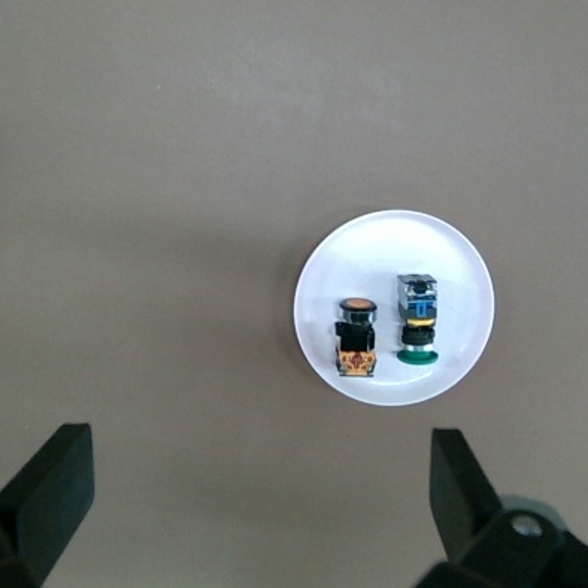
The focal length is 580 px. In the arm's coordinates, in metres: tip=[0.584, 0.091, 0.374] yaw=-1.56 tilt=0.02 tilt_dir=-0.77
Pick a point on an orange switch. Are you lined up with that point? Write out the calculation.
Orange switch: at (357, 336)
Where the gripper would land: (283, 255)
Gap right in the image ≈ 0.065 m
Gap up in the image ≈ -0.071 m
Image right, in the arm's axes = (cos(yaw), sin(yaw)) = (cos(-1.56), sin(-1.56)) = (0.011, -1.000)
Image up, in the arm's axes = (-sin(yaw), cos(yaw)) = (1.000, 0.011)
Move = gap right · image right + gap up · image up = 0.065 · (0.011, -1.000) + (-0.071) · (1.000, 0.011) = (-0.070, -0.066) m
Goal = tip + move = (0.584, 0.091) + (-0.070, -0.066) = (0.514, 0.025) m
Length of the move = √((-0.070)² + (-0.066)²) = 0.096 m
Lined up (within 0.02 m)? 0.096 ≥ 0.02, so no
